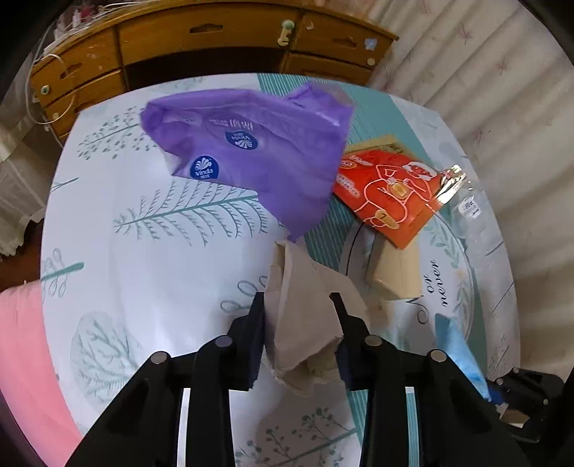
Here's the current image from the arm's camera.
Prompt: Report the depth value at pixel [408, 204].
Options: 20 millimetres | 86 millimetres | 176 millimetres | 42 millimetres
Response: 176 millimetres

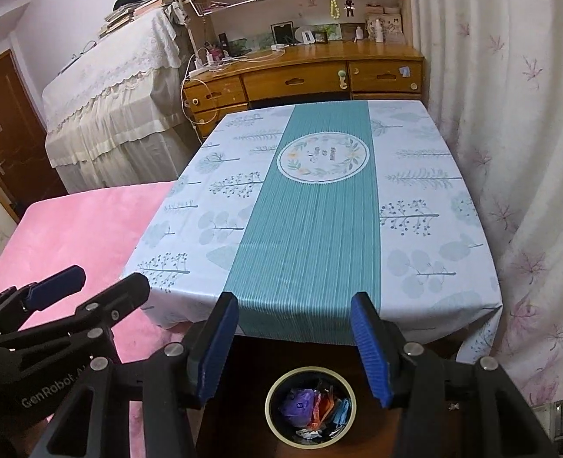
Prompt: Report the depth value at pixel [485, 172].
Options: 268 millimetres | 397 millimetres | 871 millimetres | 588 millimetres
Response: 588 millimetres

